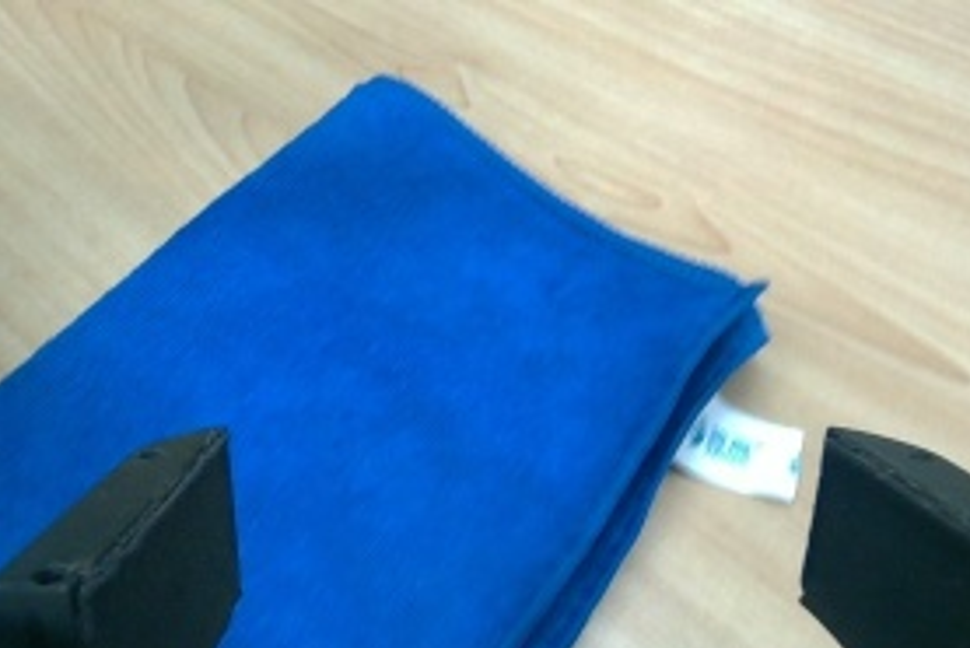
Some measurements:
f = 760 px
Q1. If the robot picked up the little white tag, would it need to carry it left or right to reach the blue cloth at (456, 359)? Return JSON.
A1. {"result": "left"}

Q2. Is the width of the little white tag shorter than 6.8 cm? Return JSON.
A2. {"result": true}

